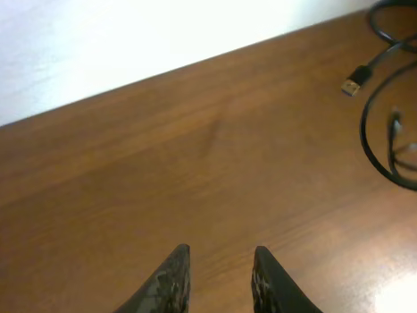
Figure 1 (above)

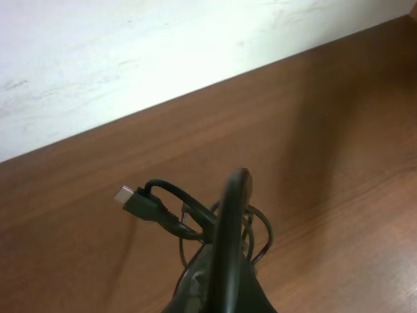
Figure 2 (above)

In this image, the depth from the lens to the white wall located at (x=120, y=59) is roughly 0.56m.
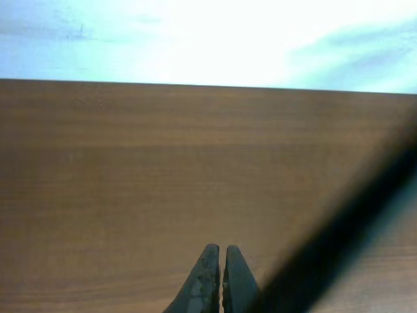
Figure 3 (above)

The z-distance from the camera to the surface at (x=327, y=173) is 0.62m.
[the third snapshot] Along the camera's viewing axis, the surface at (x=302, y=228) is 0.57m out.
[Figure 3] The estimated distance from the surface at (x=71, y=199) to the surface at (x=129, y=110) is 0.21m.
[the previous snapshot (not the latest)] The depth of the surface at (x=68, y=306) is 0.49m.
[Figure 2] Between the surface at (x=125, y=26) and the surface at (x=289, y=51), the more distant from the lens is the surface at (x=289, y=51).
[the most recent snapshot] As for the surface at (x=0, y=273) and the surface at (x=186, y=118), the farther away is the surface at (x=186, y=118).
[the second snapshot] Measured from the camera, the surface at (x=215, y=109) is 0.70m away.
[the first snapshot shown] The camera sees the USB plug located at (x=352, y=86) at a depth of 0.64m.
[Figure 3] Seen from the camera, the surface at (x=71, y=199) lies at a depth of 0.53m.
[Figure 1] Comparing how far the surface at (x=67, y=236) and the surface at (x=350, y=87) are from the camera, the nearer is the surface at (x=67, y=236).
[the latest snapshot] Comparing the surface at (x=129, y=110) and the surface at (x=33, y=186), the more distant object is the surface at (x=129, y=110).
